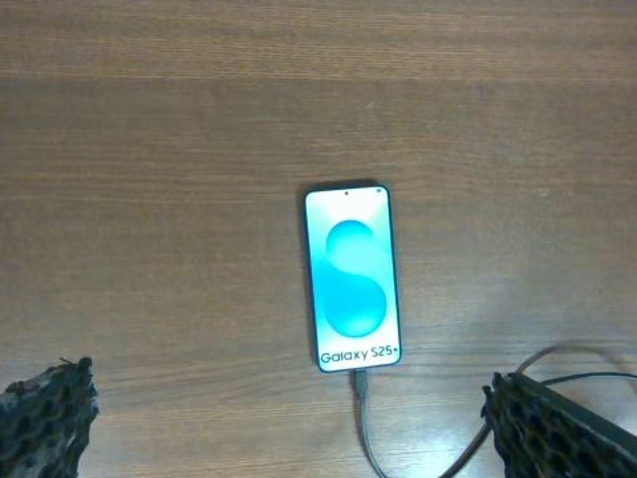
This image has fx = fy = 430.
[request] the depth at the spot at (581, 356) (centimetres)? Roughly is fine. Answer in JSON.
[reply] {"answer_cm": 43}
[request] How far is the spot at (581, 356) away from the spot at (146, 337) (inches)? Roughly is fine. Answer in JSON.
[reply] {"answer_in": 16}
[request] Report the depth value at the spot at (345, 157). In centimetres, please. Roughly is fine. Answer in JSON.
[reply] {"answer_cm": 39}
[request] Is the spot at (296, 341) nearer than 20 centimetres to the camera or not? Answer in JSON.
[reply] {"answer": false}
